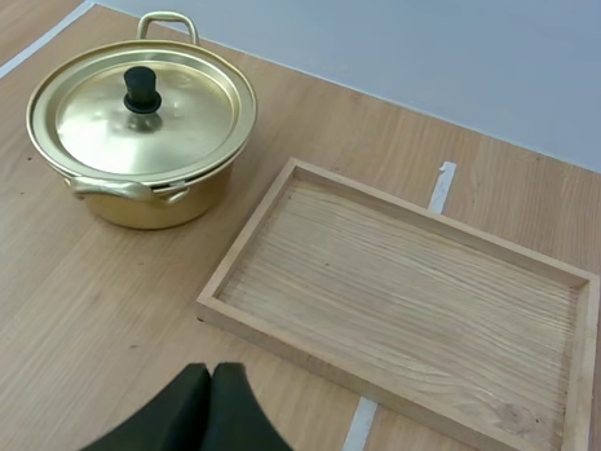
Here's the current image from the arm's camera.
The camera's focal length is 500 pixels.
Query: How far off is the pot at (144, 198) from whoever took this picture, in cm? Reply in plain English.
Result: Looks like 32.5cm.
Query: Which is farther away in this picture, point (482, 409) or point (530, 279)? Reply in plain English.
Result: Point (530, 279) is the farther one.
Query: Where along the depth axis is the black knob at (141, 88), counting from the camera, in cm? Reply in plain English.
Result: About 35.7cm from the camera.
